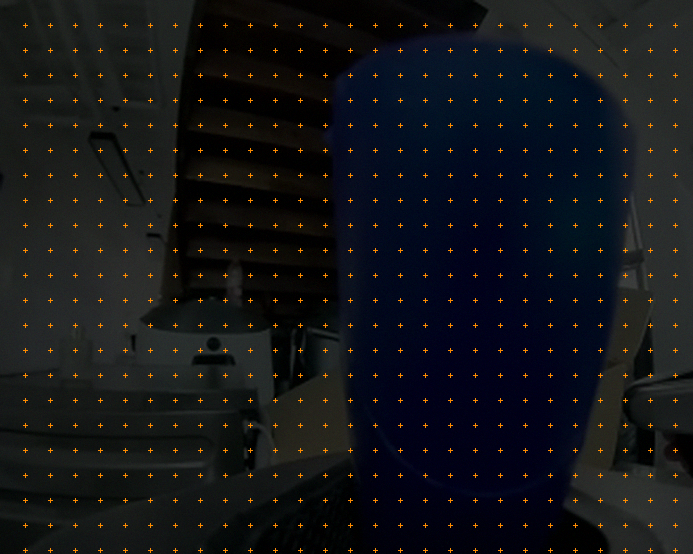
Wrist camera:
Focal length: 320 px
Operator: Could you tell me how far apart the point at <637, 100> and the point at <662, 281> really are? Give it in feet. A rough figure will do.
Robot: 3ft
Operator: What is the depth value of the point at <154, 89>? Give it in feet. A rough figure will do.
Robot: 6ft
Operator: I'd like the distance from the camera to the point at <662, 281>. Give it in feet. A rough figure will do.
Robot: 4ft
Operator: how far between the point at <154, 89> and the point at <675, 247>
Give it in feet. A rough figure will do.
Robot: 10ft
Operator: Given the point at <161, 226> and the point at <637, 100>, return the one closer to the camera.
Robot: The point at <637, 100>
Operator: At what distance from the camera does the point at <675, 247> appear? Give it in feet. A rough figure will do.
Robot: 3ft
